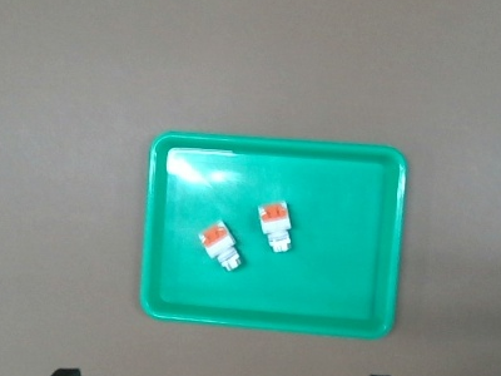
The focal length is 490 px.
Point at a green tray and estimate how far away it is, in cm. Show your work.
Pixel: (331, 286)
Opposite edges: (146, 224), (399, 244)
Apparent span = √((399 − 146)² + (244 − 224)²) = 254 px
Physical span ≈ 33.9 cm
Depth = focal length × physical span / apparent span = 490 × 33.9 / 254 = 65.4 cm
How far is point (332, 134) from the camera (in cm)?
65.6
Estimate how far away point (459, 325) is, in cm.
65.6
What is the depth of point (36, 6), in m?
0.673
